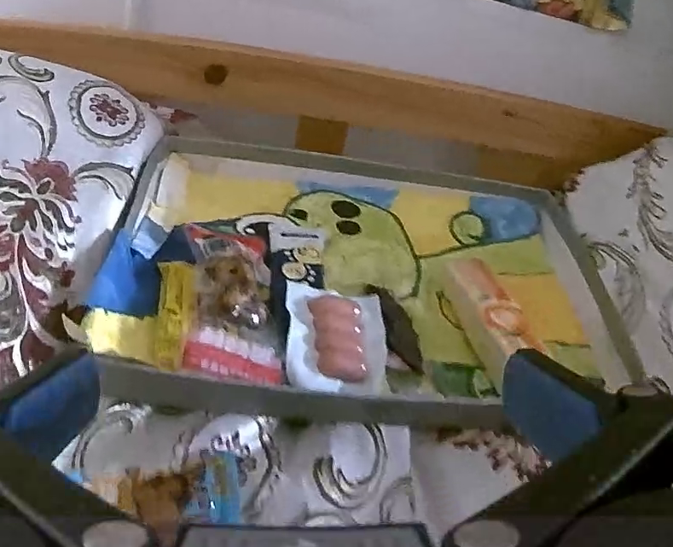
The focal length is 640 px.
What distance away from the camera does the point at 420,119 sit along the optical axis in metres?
0.591

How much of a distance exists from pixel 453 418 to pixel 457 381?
38 millimetres

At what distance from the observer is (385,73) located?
1.866ft

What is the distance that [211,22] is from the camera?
1.911ft

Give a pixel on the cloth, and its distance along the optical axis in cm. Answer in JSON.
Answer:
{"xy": [357, 462], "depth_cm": 35.5}

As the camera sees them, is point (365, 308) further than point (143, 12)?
No

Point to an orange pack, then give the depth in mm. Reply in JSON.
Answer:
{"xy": [502, 322], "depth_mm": 411}

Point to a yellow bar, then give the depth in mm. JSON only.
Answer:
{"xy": [174, 313], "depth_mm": 388}

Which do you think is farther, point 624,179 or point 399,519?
point 624,179

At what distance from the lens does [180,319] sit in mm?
385

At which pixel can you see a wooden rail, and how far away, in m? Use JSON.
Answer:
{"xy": [383, 104], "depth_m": 0.580}

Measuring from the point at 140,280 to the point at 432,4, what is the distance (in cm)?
41.1

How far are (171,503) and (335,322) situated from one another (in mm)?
158

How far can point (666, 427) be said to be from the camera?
3.36 inches

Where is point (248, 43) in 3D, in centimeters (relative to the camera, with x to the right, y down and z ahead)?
(-8.7, -22.8, 59.8)

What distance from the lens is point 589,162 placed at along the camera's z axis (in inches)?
24.84

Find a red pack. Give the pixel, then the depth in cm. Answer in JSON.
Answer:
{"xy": [229, 313], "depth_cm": 37.8}

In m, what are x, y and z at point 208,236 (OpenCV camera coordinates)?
(-0.089, -0.025, 0.434)

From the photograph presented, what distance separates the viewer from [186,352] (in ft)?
1.145

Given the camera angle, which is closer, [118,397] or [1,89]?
[118,397]

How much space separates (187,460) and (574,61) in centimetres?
58.0

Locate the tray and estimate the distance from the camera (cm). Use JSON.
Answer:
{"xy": [596, 283], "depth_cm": 47.4}

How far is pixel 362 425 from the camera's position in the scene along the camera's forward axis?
37.3 centimetres
